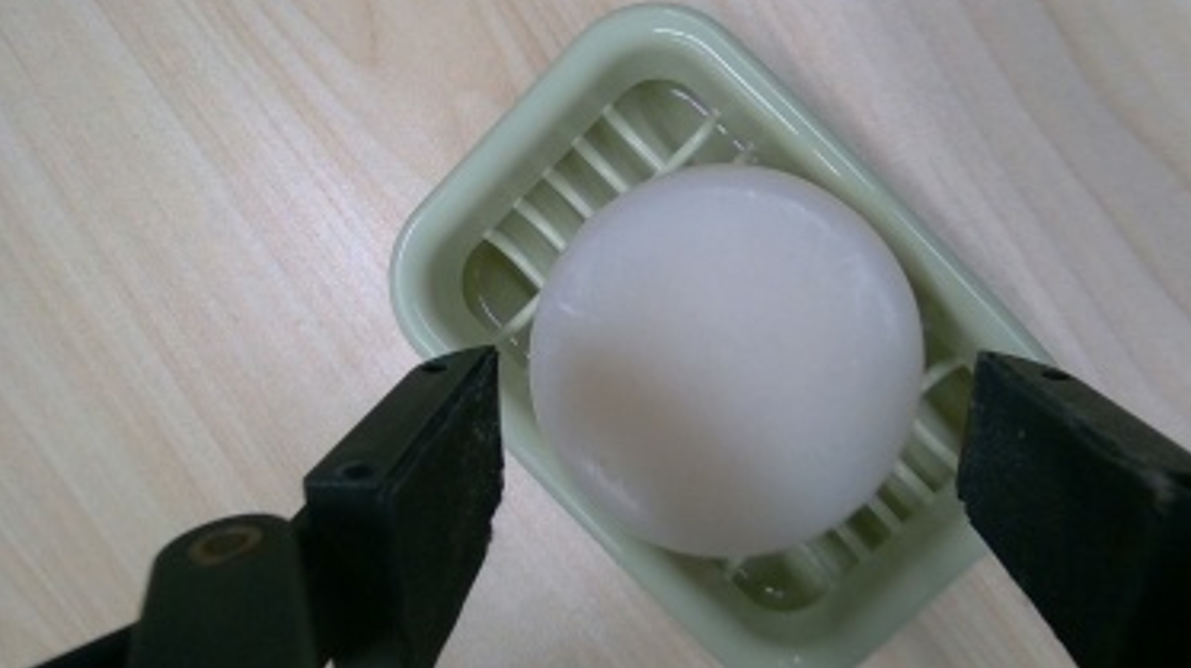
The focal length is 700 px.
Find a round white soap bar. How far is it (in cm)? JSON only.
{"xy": [723, 381], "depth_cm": 11.1}
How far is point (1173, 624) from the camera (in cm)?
6.7
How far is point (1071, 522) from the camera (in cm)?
7.6
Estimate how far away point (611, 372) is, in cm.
11.3
